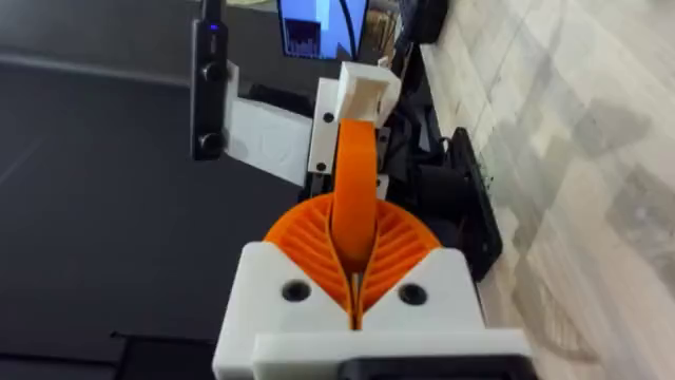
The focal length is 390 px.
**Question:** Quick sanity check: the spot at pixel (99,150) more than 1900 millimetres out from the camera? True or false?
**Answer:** true

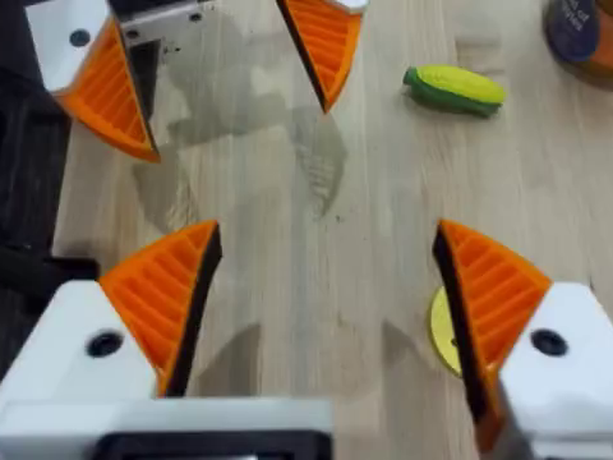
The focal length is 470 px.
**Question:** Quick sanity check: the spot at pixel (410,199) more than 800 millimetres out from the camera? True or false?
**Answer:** false

